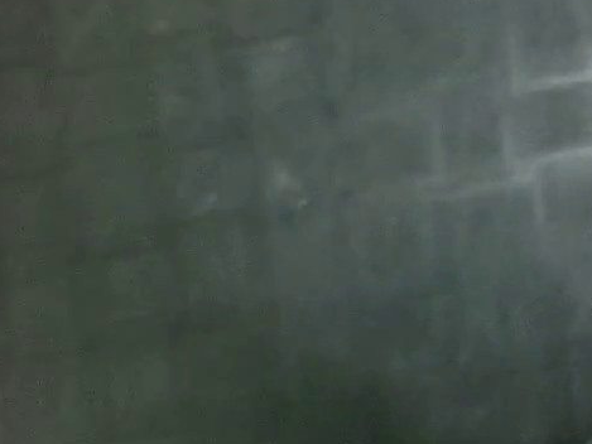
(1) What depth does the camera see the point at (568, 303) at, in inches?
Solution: 4.8 inches.
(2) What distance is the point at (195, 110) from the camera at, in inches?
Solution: 5.2 inches.
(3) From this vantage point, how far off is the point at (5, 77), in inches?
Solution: 5.4 inches.
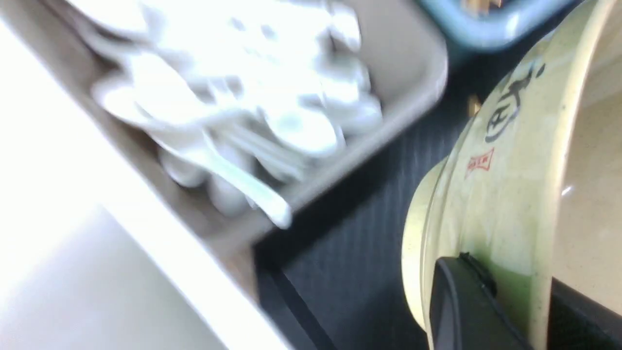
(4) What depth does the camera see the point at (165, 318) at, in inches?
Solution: 14.2 inches.
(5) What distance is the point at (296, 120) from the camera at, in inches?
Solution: 15.1 inches.
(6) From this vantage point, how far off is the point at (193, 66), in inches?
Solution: 15.7 inches.
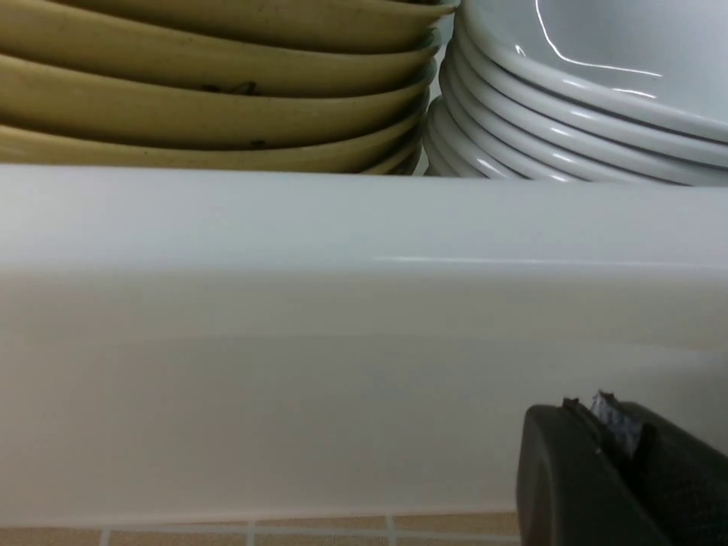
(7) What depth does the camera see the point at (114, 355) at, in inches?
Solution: 6.8 inches.
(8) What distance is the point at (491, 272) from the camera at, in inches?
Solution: 6.4 inches.
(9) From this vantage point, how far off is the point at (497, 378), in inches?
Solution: 7.8 inches.
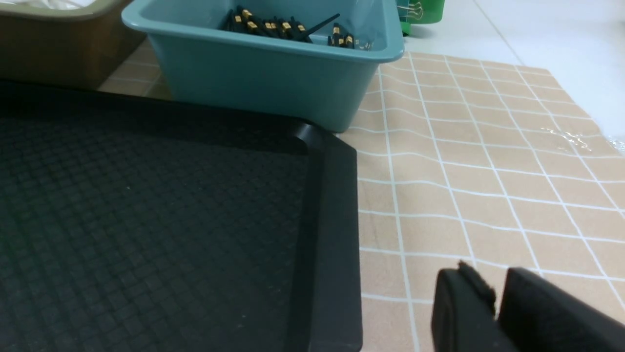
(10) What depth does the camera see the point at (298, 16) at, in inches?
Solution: 23.0 inches.
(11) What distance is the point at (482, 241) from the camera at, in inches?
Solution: 12.6 inches.
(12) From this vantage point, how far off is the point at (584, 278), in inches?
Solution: 11.9 inches.
